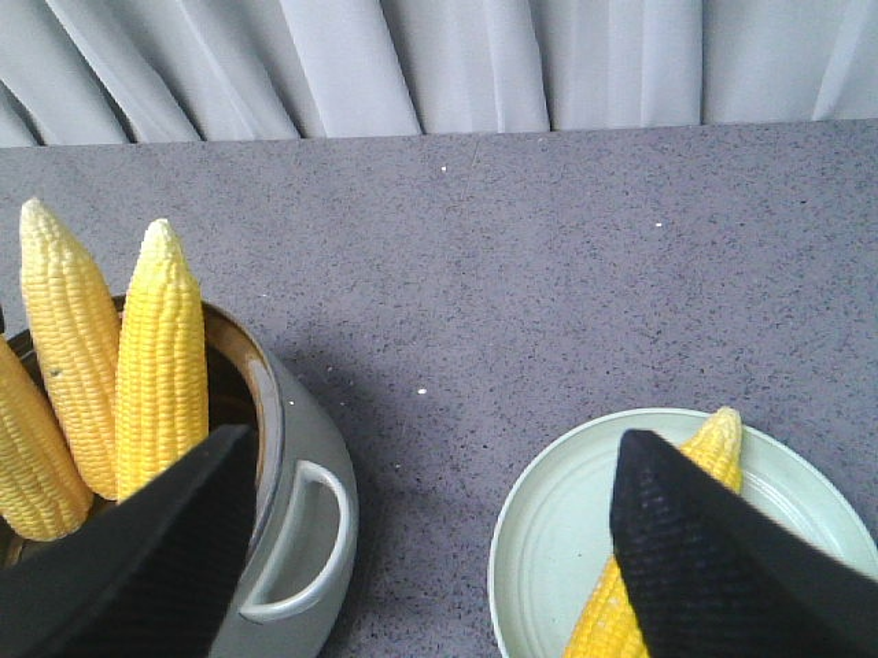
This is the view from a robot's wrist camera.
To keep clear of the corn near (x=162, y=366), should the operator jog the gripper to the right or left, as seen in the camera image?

Right

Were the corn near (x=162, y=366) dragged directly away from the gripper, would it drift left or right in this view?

Left

